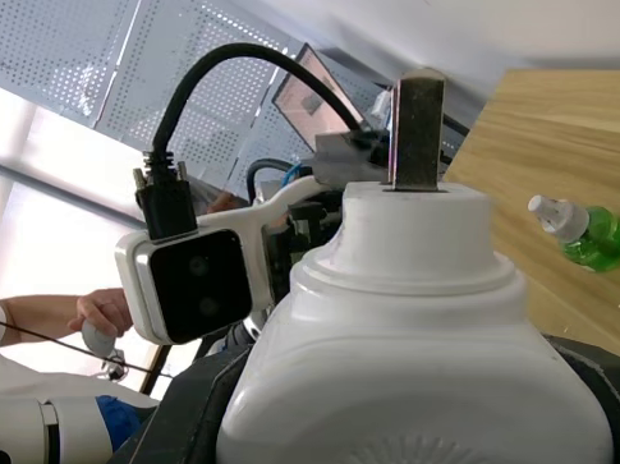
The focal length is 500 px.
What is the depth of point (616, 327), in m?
0.37
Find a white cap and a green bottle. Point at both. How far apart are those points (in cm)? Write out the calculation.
White cap: at (564, 220), depth ≈ 36.3 cm
Green bottle: at (596, 239), depth ≈ 36.8 cm
Difference across the image ≈ 2.9 cm
Depth difference = 36.8 − 36.3 = 0.5 cm
Straight-line distance = √(difference across the image² + depth difference²) = √(2.9² + 0.5²) = 2.9 cm
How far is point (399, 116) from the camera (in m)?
0.08
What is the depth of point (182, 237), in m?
0.20
